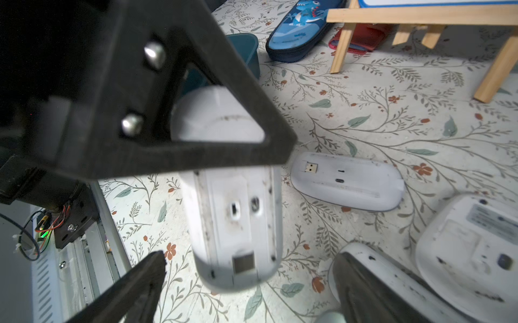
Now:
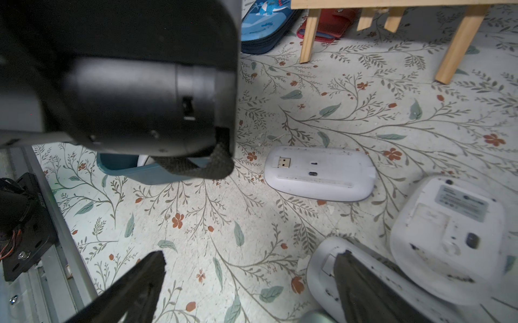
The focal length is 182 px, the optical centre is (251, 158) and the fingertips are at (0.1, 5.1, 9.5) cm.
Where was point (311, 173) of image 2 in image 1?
[337, 180]
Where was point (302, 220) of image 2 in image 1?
[325, 224]
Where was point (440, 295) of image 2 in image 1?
[466, 310]
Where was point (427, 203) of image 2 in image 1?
[458, 220]
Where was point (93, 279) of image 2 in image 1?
[129, 256]
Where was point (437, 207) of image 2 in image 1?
[468, 225]
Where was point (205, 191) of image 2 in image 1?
[233, 187]
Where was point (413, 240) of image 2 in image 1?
[441, 254]
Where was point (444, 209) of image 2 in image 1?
[476, 228]
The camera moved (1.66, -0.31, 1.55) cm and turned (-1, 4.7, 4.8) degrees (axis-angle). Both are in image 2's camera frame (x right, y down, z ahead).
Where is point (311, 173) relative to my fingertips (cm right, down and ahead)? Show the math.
Same point in image 1: (337, 180)
Lens distortion: small
Corrected for the turn = (337, 180) rotated by (1, -4.7, -4.8) degrees = (321, 170)
Parallax in x = 321 − 311 = 10 px
Pixels from centre = 321 − 251 = 70 px
Depth = (focal length × move right − pixels from centre × move ahead) ÷ parallax = (182 × 1.66 − 70 × 1.55) ÷ 10 = (302.12 − 108.5) ÷ 10 = 193.62 ÷ 10 = 19.4 cm
Right of the camera = (x − centre x) × depth ÷ focal length = (311 − 251) × 19.4 ÷ 182 = 6.4 cm
Down from the camera = (y − centre y) × depth ÷ focal length = (173 − 158) × 19.4 ÷ 182 = 1.6 cm
Offset = (right, down, depth) − fingertips = (6.4, 1.6, 19.4) − (0.1, 5.1, 9.5) = (6.3, -3.5, 9.9) cm
Between the fingers? no
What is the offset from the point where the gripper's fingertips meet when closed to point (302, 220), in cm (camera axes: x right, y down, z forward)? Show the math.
Same point in image 1: (325, 224)
Lens distortion: small
Corrected for the turn = (325, 224) rotated by (1, -4.7, -4.8) degrees = (313, 213)
Parallax in x = 313 − 302 = 11 px
Pixels from centre = 313 − 251 = 62 px
Depth = (focal length × move right − pixels from centre × move ahead) ÷ parallax = (182 × 1.66 − 62 × 1.55) ÷ 11 = (302.12 − 96.1) ÷ 11 = 206.02 ÷ 11 = 18.7 cm
Right of the camera ≈ 5.3 cm
Down from the camera ≈ 6.0 cm
Offset = (right, down, depth) − fingertips = (5.3, 6.0, 18.7) − (0.1, 5.1, 9.5) = (5.2, 0.9, 9.2) cm
Between the fingers? no
